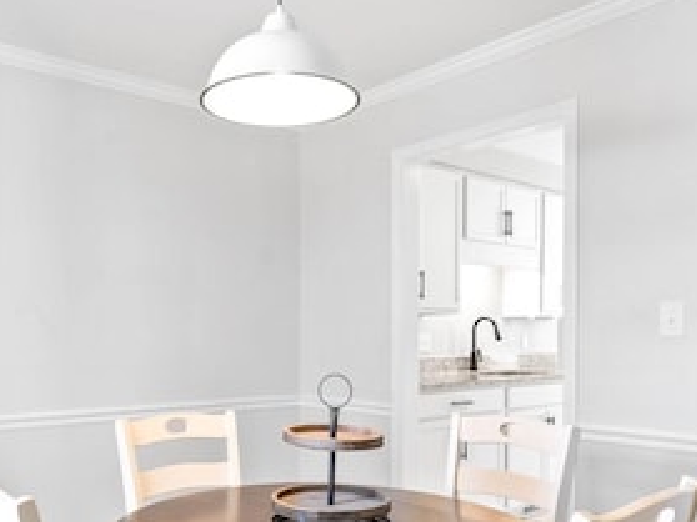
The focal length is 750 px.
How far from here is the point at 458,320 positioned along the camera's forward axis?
5121 mm

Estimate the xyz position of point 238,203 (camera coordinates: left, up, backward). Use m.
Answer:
(0.57, 0.28, -3.82)

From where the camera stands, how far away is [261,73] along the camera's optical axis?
1630mm

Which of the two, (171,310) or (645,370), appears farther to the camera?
(171,310)

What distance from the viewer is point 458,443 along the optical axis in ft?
7.55

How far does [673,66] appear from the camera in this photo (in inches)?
106

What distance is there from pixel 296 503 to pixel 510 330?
13.6 ft

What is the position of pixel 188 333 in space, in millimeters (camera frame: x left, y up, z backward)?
(786, -357, -3578)

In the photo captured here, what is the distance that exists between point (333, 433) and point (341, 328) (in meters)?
2.19

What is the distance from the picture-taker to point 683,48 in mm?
2682

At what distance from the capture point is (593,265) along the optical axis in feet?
9.36

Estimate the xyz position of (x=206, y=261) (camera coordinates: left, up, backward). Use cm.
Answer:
(72, -1, -368)

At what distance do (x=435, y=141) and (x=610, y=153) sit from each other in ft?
2.76

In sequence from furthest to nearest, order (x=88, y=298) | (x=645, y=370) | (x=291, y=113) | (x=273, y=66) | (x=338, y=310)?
(x=338, y=310)
(x=88, y=298)
(x=645, y=370)
(x=291, y=113)
(x=273, y=66)

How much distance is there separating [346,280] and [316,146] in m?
0.75

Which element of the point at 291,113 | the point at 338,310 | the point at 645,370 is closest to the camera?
the point at 291,113

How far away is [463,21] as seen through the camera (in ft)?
9.79

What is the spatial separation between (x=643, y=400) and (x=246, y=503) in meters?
1.50

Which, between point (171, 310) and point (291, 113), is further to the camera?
point (171, 310)

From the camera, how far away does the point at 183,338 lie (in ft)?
11.7

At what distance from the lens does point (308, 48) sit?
66.1 inches

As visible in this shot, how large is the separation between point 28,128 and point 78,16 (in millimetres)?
590

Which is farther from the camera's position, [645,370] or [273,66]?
[645,370]
